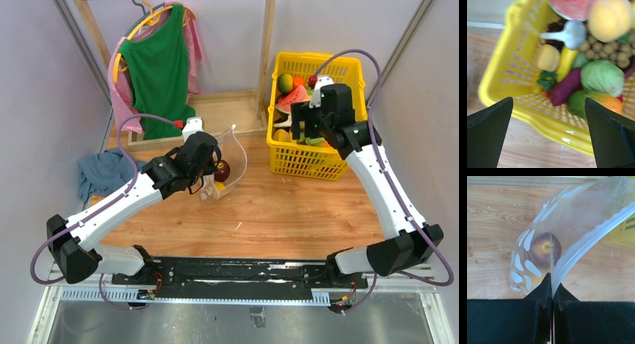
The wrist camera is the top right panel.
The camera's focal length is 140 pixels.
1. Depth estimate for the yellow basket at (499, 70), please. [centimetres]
around 20.9 centimetres
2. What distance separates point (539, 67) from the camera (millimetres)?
around 307 millimetres
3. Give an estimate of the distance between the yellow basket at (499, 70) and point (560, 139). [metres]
around 0.135 metres
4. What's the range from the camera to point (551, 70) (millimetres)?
around 328 millimetres
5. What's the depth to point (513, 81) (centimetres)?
around 27.0 centimetres
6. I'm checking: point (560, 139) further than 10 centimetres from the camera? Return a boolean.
true
